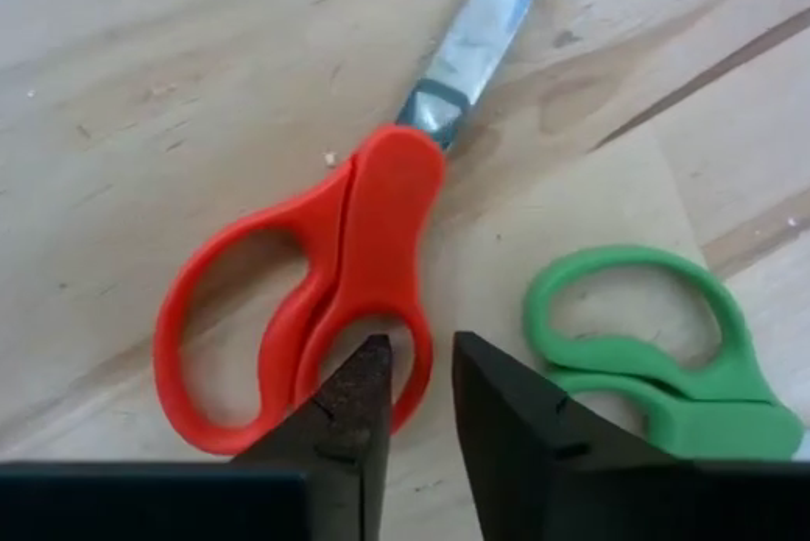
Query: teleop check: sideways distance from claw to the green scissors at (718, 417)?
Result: It comes to 7.2 centimetres to the right.
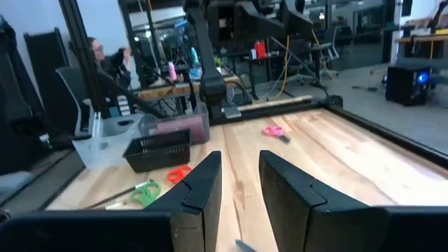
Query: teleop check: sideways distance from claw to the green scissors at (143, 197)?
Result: It comes to 15.9 centimetres to the left.
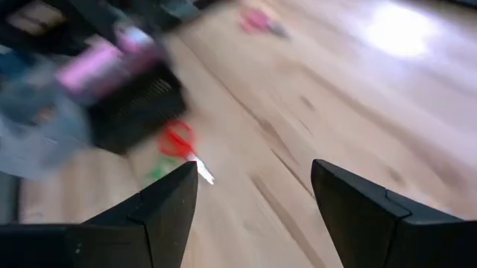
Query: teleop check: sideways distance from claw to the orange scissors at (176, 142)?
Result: It comes to 10.2 centimetres to the left.
